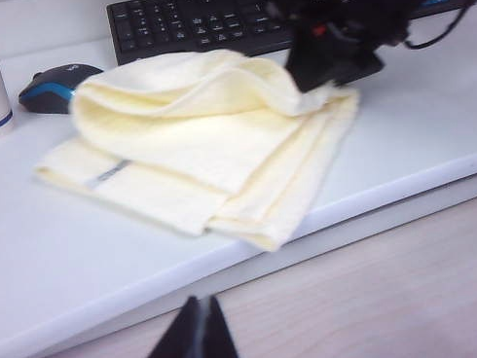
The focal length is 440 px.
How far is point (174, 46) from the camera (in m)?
0.49
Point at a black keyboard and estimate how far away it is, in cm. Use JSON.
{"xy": [214, 16], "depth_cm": 52.7}
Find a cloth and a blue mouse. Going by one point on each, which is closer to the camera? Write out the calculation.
Cloth: pixel (195, 141), depth ≈ 32.3 cm
Blue mouse: pixel (48, 93), depth ≈ 41.4 cm
Compare the depths: 32.3 < 41.4
Answer: cloth
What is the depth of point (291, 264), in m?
0.30
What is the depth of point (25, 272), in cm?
25.8
